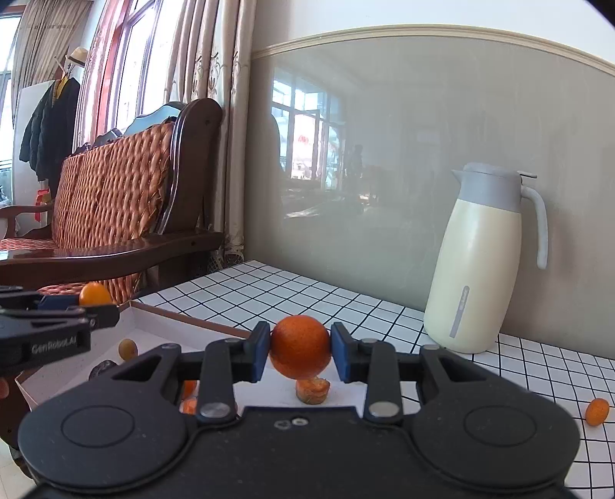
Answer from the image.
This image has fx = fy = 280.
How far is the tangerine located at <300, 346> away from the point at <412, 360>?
It's about 53 millimeters.
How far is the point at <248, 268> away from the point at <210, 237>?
It's about 123 millimeters.
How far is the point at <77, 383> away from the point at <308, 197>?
It's about 559 millimeters.
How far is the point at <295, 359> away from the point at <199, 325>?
It's about 242 millimeters.
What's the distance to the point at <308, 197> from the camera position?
About 633 millimeters from the camera.
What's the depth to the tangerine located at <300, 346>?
The depth is 124 millimeters.
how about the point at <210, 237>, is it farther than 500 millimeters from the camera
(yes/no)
yes
